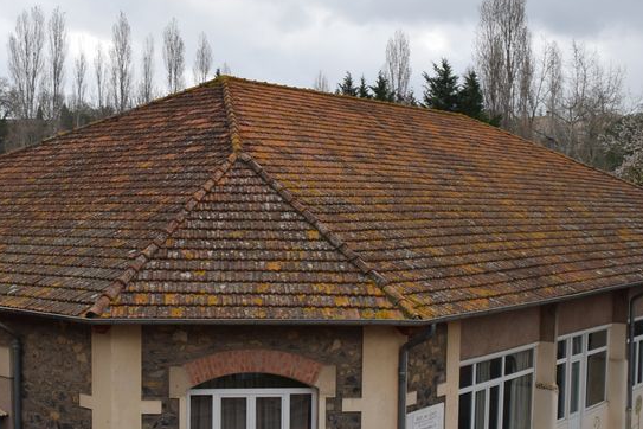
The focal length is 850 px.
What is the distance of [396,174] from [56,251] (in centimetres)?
595

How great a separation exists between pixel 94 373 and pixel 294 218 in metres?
3.17

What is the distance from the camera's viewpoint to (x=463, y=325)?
1151 centimetres

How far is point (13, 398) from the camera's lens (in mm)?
10532

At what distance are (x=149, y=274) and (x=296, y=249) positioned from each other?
1.84 metres

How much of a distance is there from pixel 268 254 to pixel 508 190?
312 inches

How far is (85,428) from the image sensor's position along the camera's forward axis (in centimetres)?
980

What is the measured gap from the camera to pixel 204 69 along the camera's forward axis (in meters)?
49.4

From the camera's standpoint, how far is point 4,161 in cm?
1599

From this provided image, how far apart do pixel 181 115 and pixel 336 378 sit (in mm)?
6536

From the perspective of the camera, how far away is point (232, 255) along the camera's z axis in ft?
33.3

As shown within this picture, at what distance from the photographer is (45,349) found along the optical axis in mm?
10253

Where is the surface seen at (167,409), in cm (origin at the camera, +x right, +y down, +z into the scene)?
(-178, 225, 964)

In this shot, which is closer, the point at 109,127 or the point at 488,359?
the point at 488,359

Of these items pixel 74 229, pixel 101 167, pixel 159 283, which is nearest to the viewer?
pixel 159 283

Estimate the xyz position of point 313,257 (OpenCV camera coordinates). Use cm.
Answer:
(-11, 52, 1032)

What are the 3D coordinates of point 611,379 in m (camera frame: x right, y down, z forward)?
(5.27, 3.03, 16.02)

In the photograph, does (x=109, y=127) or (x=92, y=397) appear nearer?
(x=92, y=397)

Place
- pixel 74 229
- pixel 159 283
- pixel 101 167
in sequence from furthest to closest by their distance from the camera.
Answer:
pixel 101 167 → pixel 74 229 → pixel 159 283

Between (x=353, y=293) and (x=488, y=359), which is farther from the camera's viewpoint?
(x=488, y=359)

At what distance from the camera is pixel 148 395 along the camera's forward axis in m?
9.60

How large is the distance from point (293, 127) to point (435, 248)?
377cm

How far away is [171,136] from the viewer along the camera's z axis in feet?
45.3
